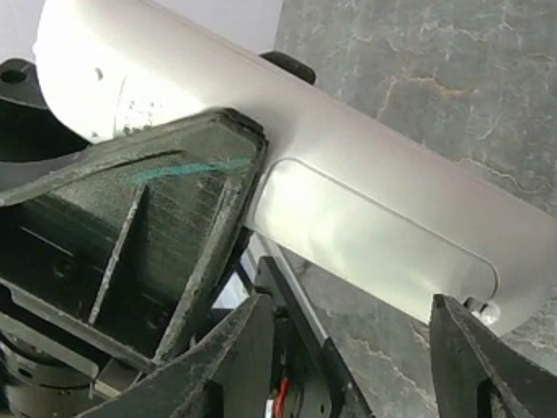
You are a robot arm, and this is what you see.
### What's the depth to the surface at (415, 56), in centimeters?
The surface at (415, 56) sits about 35.0 centimeters away.

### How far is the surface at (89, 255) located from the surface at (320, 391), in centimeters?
Estimated: 24.8 centimeters.

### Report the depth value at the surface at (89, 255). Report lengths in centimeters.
That's 19.0 centimeters.

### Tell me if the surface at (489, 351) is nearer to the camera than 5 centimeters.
No.

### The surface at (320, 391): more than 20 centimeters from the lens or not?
Yes.

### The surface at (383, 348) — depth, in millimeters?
Depth: 350 millimeters.

